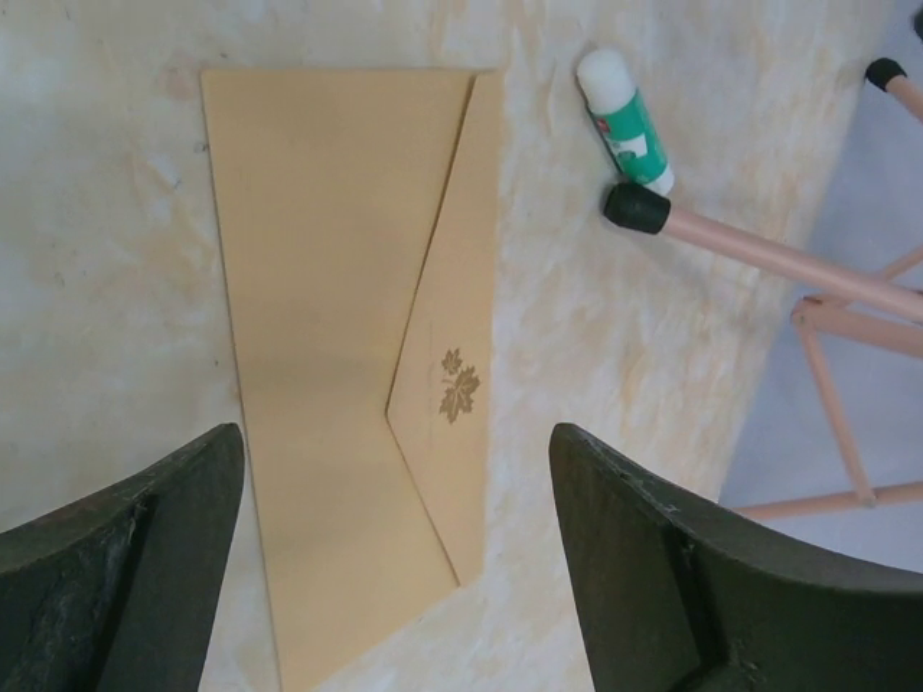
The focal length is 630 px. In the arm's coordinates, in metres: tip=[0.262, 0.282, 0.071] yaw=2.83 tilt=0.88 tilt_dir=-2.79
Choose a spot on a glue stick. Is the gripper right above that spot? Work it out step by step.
Glue stick: pixel (604, 80)
Going straight down, the gripper lands at: (268, 368)
Gap right in the image ~ 0.144 m
Gap up in the image ~ 0.084 m
Image right, in the arm's axes = (cos(yaw), sin(yaw)) = (cos(2.83), sin(2.83)) = (-0.952, 0.307)
Image up, in the arm's axes = (-sin(yaw), cos(yaw)) = (-0.307, -0.952)
Move = gap right * image right + gap up * image up = 0.144 * (-0.952, 0.307) + 0.084 * (-0.307, -0.952) = (-0.163, -0.036) m
Goal = tip + move = (0.262, 0.282) + (-0.163, -0.036) = (0.099, 0.246) m
Length of the move = sqrt((-0.163)**2 + (-0.036)**2) = 0.167 m
Lined up (within 0.02 m)? 0.167 >= 0.02, so no
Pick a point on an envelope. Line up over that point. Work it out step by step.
Envelope: pixel (351, 150)
Going straight down, the gripper lands at: (268, 368)
Gap right in the image ~ 0.033 m
Gap up in the image ~ 0.061 m
Image right, in the arm's axes = (cos(yaw), sin(yaw)) = (cos(2.83), sin(2.83)) = (-0.952, 0.307)
Image up, in the arm's axes = (-sin(yaw), cos(yaw)) = (-0.307, -0.952)
Move = gap right * image right + gap up * image up = 0.033 * (-0.952, 0.307) + 0.061 * (-0.307, -0.952) = (-0.050, -0.048) m
Goal = tip + move = (0.262, 0.282) + (-0.050, -0.048) = (0.212, 0.234) m
Length of the move = sqrt((-0.050)**2 + (-0.048)**2) = 0.069 m
Lined up already (within 0.02 m)? 0.069 >= 0.02, so no
